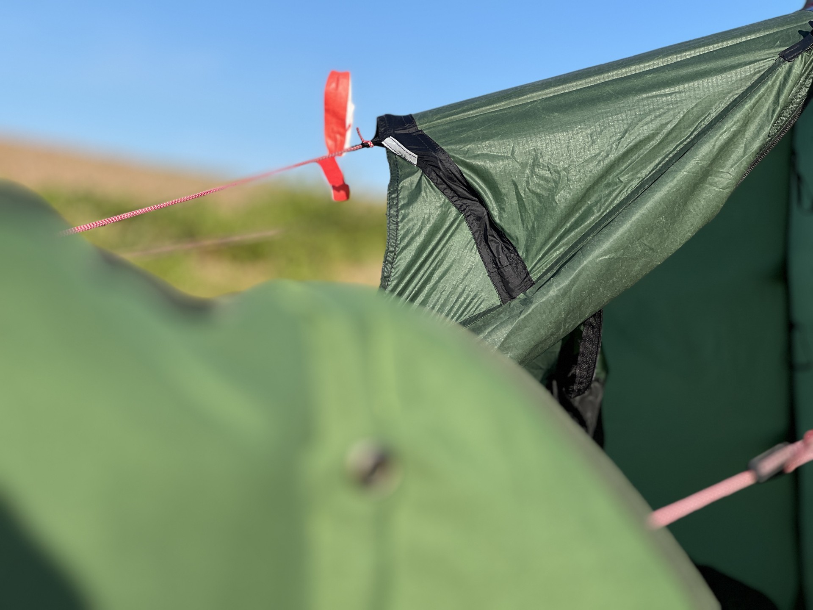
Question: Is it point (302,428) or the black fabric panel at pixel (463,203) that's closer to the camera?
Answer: point (302,428)

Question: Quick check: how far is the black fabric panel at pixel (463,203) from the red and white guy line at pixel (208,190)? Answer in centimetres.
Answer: 26.0 centimetres

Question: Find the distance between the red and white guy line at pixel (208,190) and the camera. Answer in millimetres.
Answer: 1019 millimetres

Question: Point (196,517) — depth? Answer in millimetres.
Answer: 499 millimetres

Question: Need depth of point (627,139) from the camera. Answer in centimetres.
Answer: 97.8 centimetres

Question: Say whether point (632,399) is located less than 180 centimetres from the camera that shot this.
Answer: yes

